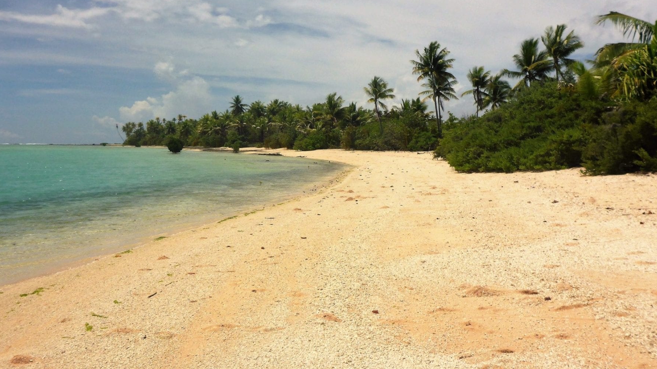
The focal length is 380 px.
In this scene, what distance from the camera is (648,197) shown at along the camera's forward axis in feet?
24.9

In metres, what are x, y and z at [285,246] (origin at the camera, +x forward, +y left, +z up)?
(6.86, 0.79, -1.13)

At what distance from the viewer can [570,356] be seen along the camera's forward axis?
287 centimetres

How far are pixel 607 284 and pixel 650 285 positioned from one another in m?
0.35

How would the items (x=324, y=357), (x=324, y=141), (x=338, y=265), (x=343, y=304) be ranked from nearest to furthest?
(x=324, y=357) → (x=343, y=304) → (x=338, y=265) → (x=324, y=141)

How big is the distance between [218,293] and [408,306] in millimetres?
2415

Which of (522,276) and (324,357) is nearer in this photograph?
(324,357)

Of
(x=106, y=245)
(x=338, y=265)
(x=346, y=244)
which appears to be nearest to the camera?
(x=338, y=265)

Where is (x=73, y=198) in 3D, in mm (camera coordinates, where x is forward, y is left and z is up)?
(15798, 10708, -608)

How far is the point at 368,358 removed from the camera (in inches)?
123

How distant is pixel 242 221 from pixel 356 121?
5163cm

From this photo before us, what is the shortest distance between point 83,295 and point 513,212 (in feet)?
25.4

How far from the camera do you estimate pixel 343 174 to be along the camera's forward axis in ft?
77.1

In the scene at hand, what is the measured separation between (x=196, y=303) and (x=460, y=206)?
6.46 m

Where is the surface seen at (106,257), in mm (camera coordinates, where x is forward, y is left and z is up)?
(7188, 4253, -1403)

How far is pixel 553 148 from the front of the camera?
13.5 m

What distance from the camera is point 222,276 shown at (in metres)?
5.49

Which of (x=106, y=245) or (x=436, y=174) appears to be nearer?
(x=106, y=245)

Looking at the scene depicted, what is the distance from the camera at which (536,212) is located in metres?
7.55

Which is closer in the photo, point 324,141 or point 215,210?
point 215,210

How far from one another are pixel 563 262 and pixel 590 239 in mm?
1186

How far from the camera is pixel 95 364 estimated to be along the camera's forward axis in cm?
334

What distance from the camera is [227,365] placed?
3195 mm
